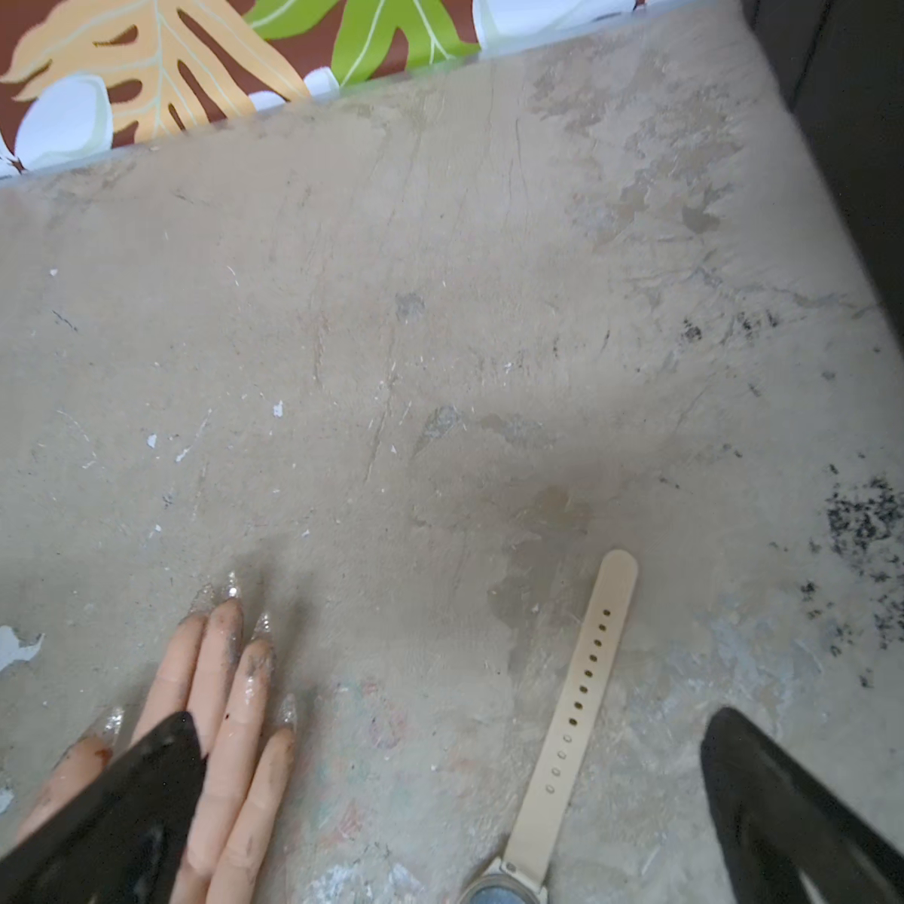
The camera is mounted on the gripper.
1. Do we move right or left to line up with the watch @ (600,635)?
Right
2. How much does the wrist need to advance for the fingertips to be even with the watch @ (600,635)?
9 centimeters
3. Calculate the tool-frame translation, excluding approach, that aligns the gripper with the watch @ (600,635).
6 centimeters right, then 6 centimeters down
